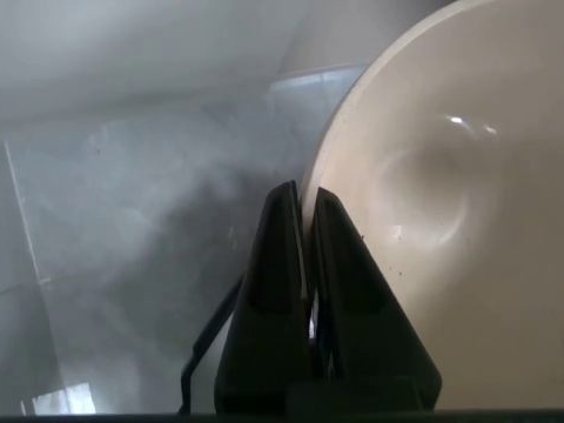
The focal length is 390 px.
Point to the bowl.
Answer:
[487,212]

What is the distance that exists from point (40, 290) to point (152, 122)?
346 millimetres

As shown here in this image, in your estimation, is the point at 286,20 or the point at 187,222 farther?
the point at 187,222

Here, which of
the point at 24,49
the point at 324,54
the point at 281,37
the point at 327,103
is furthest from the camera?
the point at 327,103

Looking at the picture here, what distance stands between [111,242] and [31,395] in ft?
0.833

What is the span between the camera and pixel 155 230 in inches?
26.14

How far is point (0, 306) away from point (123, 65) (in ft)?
1.307

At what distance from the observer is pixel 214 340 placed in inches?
18.67

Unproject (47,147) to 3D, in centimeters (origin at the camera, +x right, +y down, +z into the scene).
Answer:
(-39.3, -10.7, 62.8)

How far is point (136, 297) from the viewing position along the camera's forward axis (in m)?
0.663

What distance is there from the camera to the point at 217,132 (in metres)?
0.675

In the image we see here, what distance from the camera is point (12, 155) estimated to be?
620 mm

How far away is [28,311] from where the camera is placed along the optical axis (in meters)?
0.589

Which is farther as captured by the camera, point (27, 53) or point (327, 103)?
point (327, 103)

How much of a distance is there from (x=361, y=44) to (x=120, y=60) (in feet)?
1.176

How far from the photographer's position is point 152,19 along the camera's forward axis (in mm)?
289

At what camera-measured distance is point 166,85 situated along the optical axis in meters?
0.444

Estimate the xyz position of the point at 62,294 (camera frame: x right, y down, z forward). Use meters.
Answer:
(-0.377, 0.143, 0.643)
